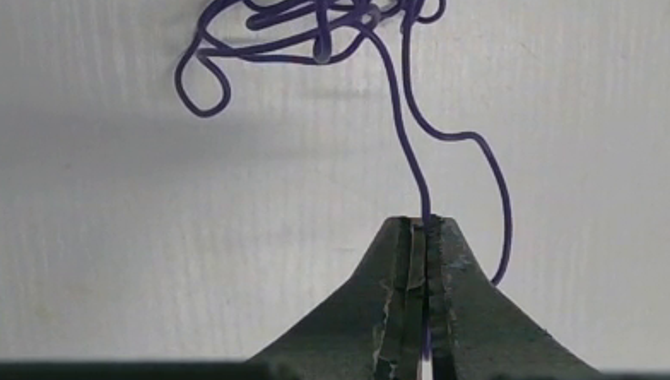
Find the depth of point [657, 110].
Roughly 26.0 centimeters.

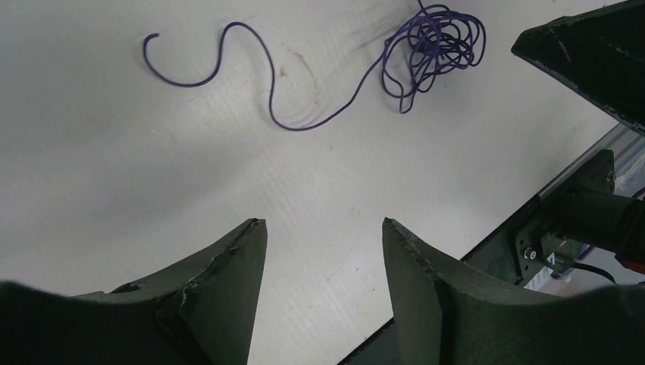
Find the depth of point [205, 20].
Roughly 18.8 centimeters.

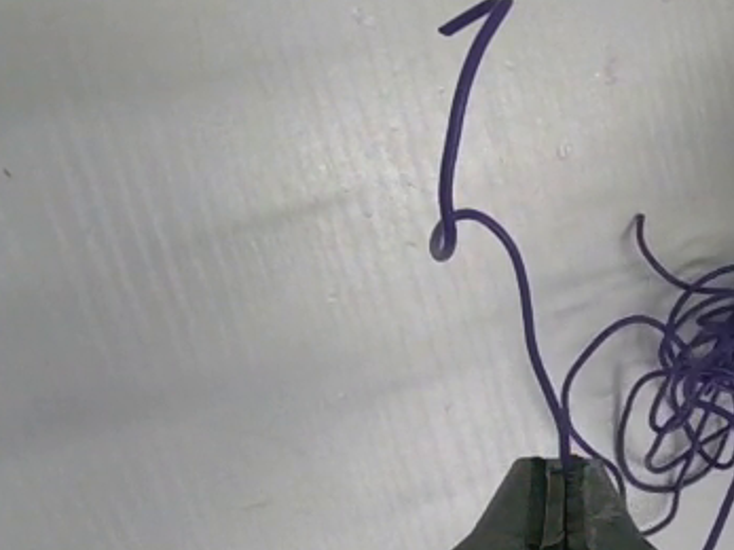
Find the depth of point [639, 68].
Roughly 24.4 centimeters.

